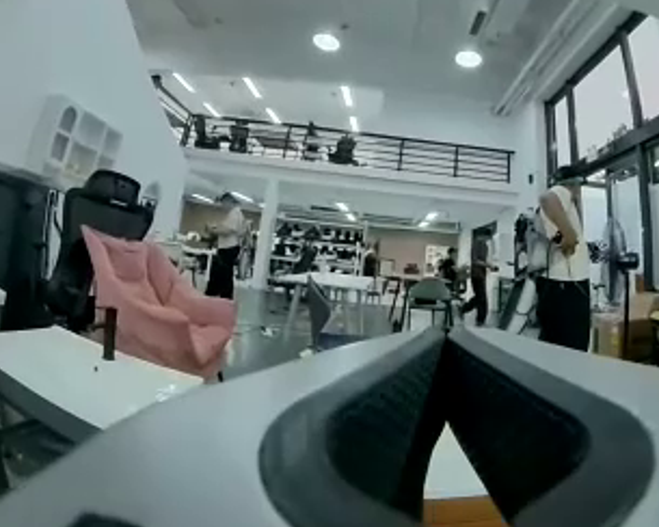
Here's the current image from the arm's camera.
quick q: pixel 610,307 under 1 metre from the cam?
No.
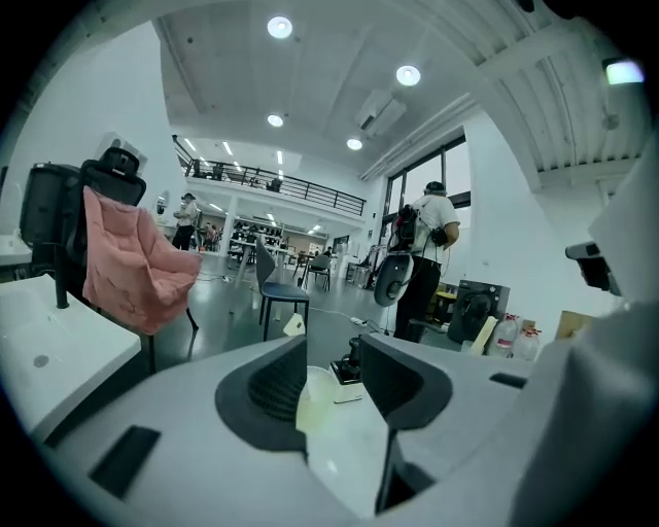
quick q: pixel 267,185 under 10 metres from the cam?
Yes.
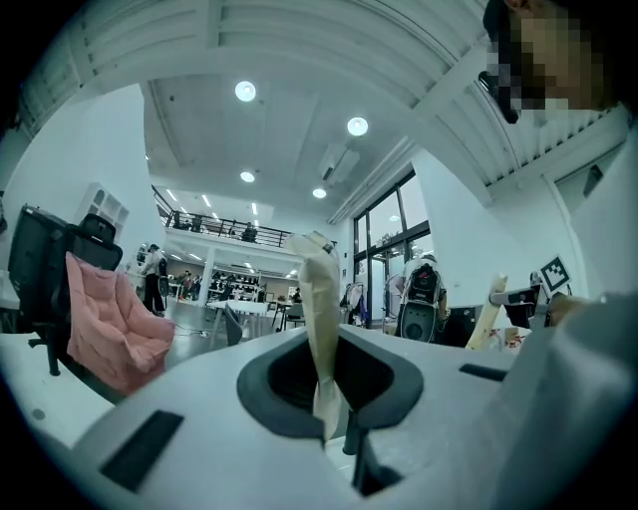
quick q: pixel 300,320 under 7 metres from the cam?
Yes.
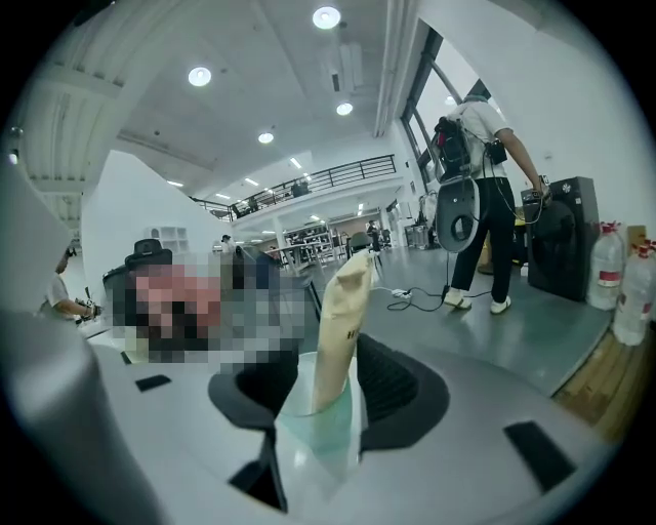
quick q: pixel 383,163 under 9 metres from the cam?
Yes.
